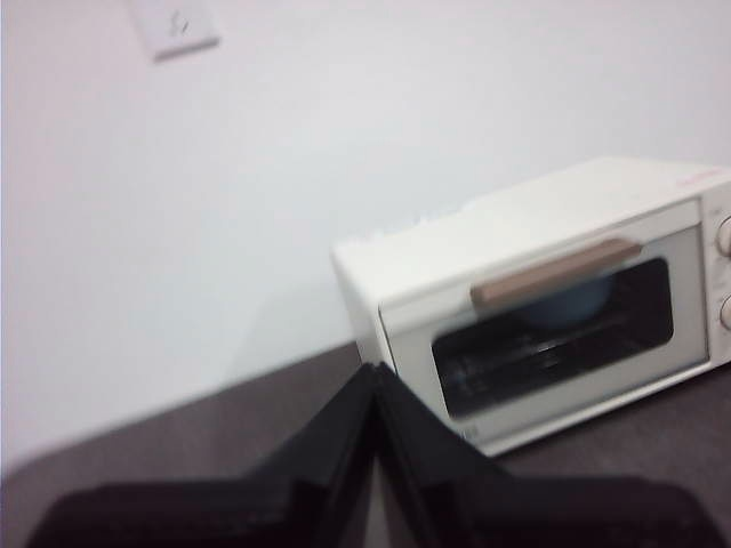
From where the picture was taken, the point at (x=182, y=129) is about 65.1 centimeters away.
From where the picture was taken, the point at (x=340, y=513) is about 8.3 centimeters away.
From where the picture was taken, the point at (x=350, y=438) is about 9.1 centimeters away.
